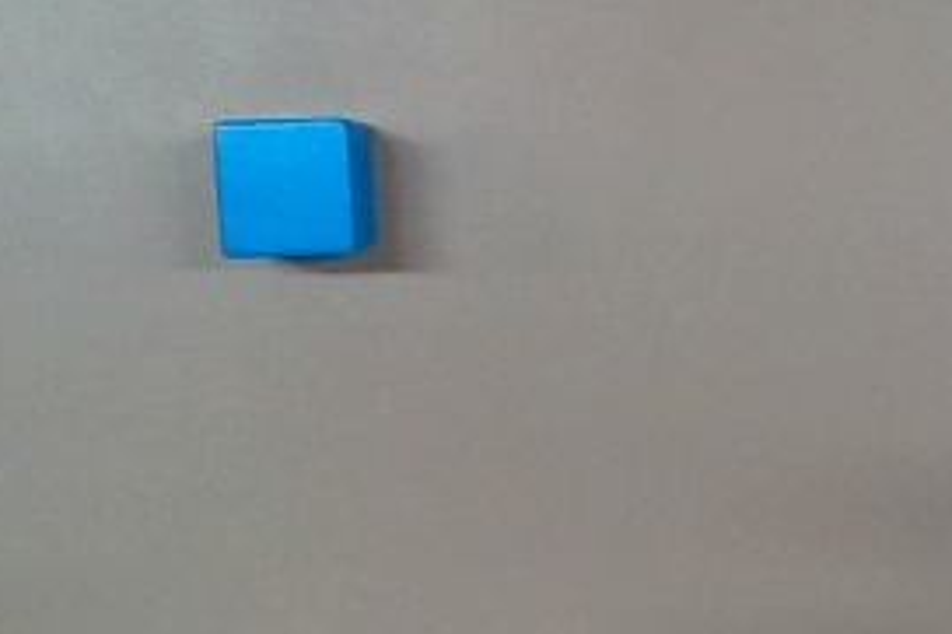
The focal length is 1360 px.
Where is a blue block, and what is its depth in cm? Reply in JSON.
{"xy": [292, 180], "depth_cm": 48.8}
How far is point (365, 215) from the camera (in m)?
0.51
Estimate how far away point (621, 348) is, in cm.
54.9
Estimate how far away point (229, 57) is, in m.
0.53
